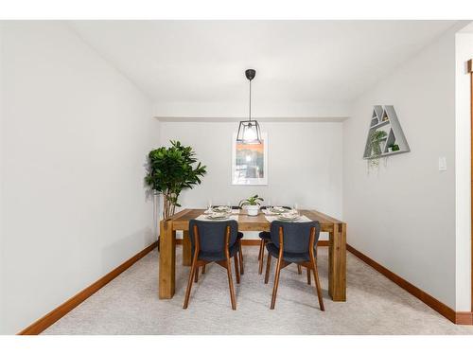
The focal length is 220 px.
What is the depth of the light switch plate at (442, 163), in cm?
194.5
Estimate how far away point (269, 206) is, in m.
2.907
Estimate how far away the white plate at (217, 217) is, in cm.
241.8
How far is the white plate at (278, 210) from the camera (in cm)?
282.0
